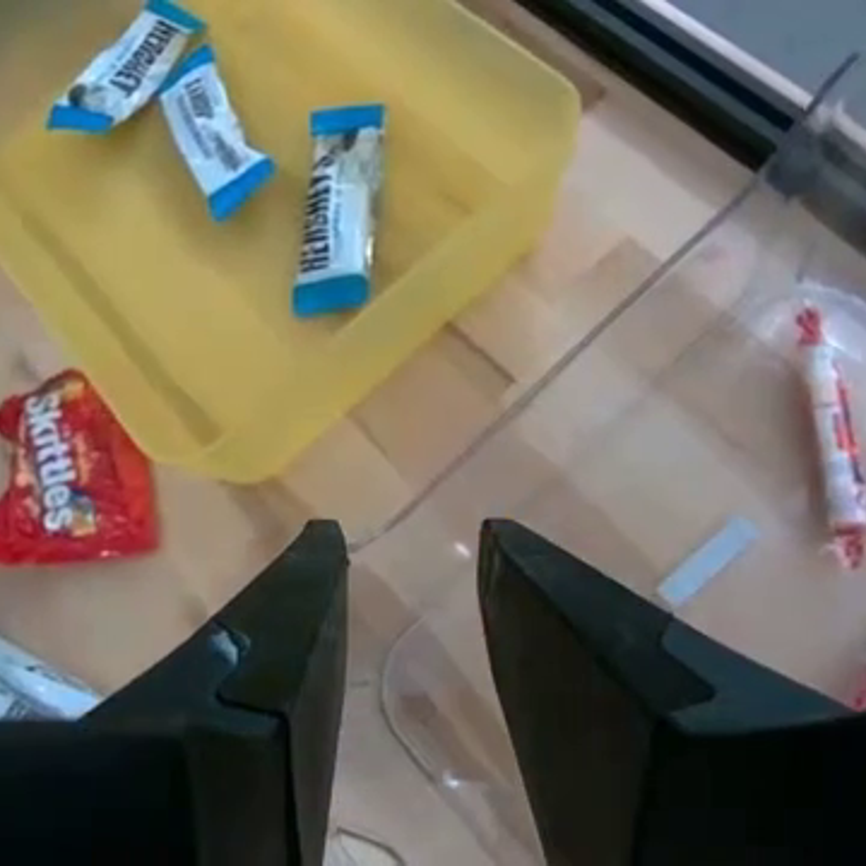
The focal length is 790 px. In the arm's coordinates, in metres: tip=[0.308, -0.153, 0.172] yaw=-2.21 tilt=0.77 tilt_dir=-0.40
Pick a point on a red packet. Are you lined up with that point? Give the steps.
Red packet: at (63, 491)
Where the gripper would land if lowered vertically: (507, 670)
Offset right in the picture: about -0.164 m
Offset up in the picture: about 0.069 m
Picture right, in the arm's axes = (cos(yaw), sin(yaw)) = (cos(-2.21), sin(-2.21)) = (-0.597, -0.803)
Picture up, in the arm's axes = (-sin(yaw), cos(yaw)) = (0.803, -0.597)
Move = offset right * picture right + offset up * picture up = -0.164 * (-0.597, -0.803) + 0.069 * (0.803, -0.597) = (0.153, 0.090) m
Goal = tip + move = (0.308, -0.153) + (0.153, 0.090) = (0.461, -0.063) m
Distance to move = sqrt(0.153^2 + 0.090^2) = 0.178 m
Lined up (within 0.02 m)? 0.178 >= 0.02, so no
